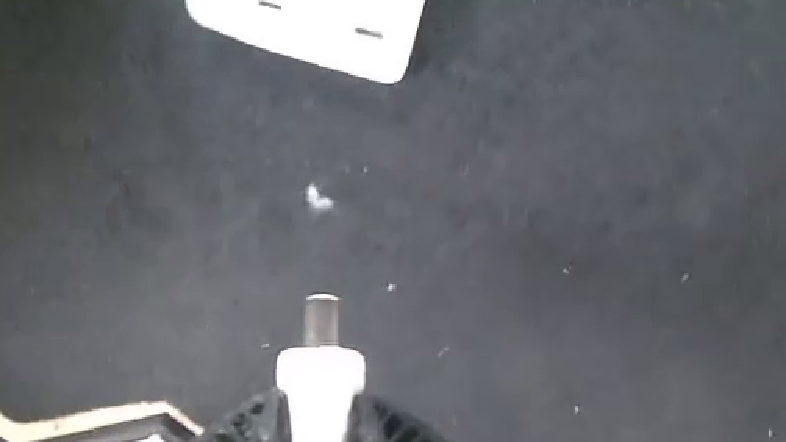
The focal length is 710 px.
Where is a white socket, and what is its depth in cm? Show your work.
Position in the image: (308, 3)
Edge pixels: (192, 20), (419, 20)
Size in pixels = 419 - 192 = 227 px
Real size ~ 5.2 cm
Distance = focal length * real size / size in pixels = 710 * 5.2 / 227 = 16.3 cm
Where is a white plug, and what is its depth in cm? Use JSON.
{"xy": [319, 366], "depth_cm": 13.0}
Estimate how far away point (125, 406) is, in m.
0.23
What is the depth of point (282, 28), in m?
0.16
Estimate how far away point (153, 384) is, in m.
0.22
